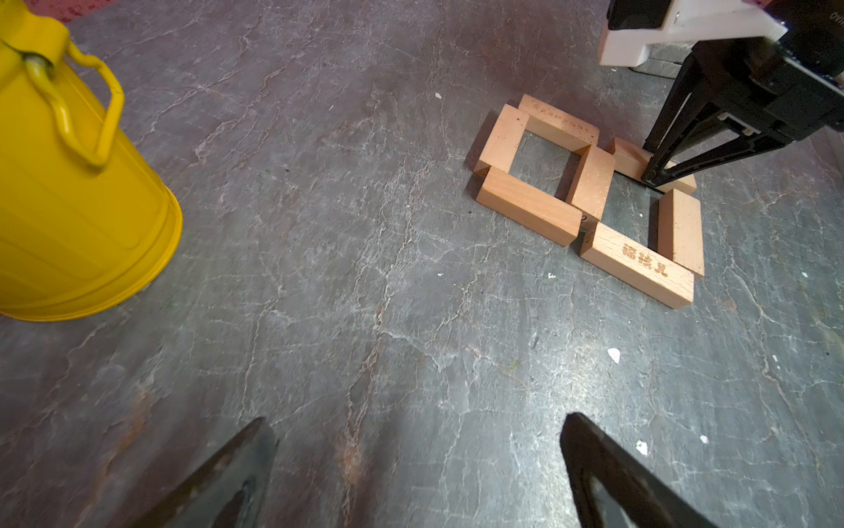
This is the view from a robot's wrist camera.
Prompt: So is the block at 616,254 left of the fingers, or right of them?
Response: right

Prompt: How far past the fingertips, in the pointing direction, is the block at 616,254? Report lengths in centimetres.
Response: 13.0

